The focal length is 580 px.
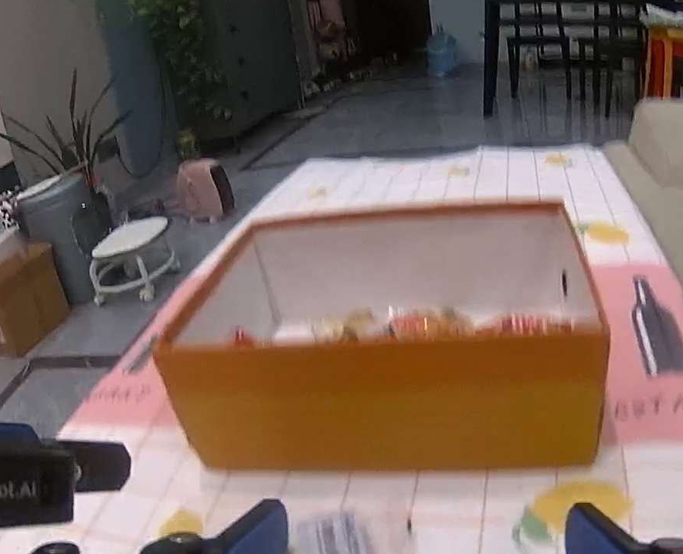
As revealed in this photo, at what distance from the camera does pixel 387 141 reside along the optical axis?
2.94 m

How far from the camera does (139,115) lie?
2833mm

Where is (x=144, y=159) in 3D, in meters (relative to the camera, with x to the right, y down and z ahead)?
(-1.044, -0.642, 2.905)

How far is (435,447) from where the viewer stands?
0.36 metres

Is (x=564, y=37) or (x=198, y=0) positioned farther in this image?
(x=564, y=37)

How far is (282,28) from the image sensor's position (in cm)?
380.1

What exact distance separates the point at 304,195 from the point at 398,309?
45.9 cm

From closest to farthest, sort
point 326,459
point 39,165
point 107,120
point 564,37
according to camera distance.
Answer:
point 326,459 → point 39,165 → point 107,120 → point 564,37

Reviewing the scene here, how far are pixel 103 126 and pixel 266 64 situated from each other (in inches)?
54.25

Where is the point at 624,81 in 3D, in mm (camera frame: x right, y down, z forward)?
(1802, -1379, 3388)

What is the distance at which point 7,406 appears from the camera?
1361mm

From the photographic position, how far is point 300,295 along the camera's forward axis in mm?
579

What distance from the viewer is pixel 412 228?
521 mm

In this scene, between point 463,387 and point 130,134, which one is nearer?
point 463,387

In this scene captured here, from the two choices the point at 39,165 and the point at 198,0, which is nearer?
the point at 39,165

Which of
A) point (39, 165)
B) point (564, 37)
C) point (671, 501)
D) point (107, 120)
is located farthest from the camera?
point (564, 37)

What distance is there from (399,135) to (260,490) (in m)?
2.80

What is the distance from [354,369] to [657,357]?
0.915ft

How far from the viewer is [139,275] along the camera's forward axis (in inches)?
70.13

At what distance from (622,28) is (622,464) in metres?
3.42

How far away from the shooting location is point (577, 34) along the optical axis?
348.7 centimetres

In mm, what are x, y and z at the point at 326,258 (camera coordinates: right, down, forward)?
(-15, -17, 554)

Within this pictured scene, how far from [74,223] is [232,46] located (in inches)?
73.27
